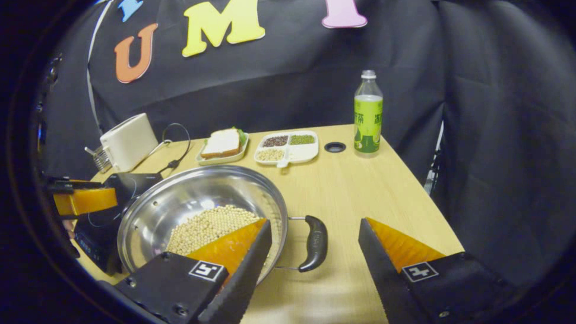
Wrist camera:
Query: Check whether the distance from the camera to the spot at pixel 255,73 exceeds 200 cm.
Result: no
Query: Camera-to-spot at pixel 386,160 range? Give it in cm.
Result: 38.3 cm
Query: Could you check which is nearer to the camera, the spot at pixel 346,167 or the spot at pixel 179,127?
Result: the spot at pixel 346,167
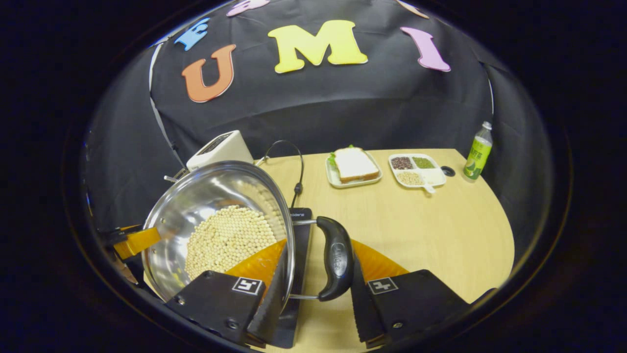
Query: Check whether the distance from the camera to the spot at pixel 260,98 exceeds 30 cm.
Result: yes
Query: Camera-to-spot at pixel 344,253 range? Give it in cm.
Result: 9.9 cm
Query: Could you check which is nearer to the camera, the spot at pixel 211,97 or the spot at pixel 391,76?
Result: the spot at pixel 391,76
